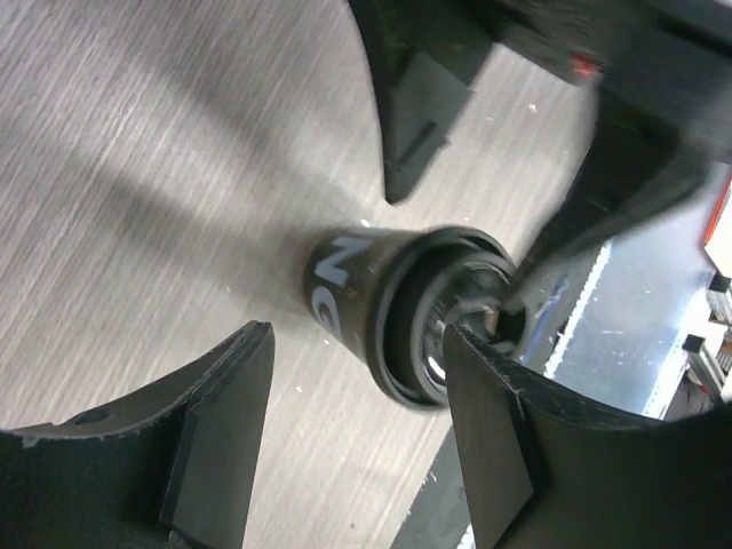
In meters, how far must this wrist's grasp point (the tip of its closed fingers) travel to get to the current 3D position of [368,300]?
0.043

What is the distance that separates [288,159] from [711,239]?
2.353ft

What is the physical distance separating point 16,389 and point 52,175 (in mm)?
95

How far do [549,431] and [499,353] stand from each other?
4.6 cm

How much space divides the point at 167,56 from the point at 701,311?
2.894ft

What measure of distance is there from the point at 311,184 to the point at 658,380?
2.301 ft

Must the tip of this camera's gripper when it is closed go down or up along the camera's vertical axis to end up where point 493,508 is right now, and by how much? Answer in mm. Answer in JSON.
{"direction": "down", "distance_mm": 31}

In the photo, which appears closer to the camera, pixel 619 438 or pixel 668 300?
pixel 619 438

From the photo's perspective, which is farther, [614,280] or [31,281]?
[614,280]

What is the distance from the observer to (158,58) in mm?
198

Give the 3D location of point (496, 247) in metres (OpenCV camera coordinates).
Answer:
(0.061, -0.014, 0.211)

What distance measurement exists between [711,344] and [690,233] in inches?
9.80

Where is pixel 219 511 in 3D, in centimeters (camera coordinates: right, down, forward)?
(-3.1, 5.0, 9.4)

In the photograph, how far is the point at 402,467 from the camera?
0.371 meters

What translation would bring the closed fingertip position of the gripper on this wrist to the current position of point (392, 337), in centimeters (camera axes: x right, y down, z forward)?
(1.4, 0.7, 3.9)

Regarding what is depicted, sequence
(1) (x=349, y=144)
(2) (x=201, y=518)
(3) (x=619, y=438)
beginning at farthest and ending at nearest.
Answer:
(1) (x=349, y=144), (2) (x=201, y=518), (3) (x=619, y=438)

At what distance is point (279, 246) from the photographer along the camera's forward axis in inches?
10.09

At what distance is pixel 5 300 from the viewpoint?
18.5cm

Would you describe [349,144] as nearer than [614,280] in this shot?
Yes

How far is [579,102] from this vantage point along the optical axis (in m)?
0.402

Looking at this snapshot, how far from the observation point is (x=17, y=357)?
0.193 metres

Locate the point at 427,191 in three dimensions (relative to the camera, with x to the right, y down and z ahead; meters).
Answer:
(0.042, -0.060, 0.315)

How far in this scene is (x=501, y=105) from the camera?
34.1 centimetres

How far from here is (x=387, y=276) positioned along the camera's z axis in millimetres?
188

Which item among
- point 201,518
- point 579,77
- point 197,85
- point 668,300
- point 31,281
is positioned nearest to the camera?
point 201,518

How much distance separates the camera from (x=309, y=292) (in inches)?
9.93

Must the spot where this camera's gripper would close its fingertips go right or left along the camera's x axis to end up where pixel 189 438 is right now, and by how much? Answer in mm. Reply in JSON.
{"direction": "left", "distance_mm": 28}
